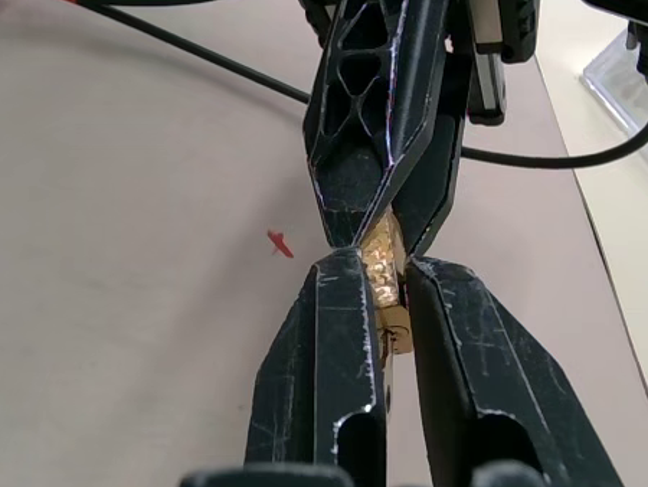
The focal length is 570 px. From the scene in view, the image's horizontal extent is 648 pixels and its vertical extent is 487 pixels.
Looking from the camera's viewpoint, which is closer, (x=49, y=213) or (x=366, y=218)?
(x=366, y=218)

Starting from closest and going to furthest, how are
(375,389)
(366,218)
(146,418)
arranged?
(375,389)
(366,218)
(146,418)

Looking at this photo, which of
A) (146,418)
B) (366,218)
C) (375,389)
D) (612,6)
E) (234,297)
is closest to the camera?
(375,389)

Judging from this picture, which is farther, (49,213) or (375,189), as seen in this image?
(49,213)

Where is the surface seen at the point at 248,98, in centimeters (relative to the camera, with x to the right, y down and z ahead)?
(-3.5, -6.8, 26.4)

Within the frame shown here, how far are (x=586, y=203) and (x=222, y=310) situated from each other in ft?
0.87

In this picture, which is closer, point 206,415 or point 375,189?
point 375,189

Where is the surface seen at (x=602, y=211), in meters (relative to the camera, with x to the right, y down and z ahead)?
(0.184, -0.022, 0.364)

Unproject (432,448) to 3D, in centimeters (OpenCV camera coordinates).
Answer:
(1.4, 2.7, 7.4)

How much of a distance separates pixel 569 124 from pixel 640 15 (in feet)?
0.95

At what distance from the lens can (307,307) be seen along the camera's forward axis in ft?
0.25

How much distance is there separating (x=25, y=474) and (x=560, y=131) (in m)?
0.38

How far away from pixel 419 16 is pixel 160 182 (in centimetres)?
13.5

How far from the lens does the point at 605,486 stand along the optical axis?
0.168 feet

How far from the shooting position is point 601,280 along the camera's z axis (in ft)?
1.06

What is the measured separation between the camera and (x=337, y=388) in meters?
0.06

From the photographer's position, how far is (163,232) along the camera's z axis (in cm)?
21.1

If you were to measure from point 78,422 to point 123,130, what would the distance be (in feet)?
0.38

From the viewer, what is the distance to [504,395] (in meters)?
0.06

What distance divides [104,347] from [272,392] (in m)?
0.13

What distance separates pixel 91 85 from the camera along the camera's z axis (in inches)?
9.07

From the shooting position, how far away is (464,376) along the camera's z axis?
2.56 inches

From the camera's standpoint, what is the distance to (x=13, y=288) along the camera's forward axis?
7.01 inches
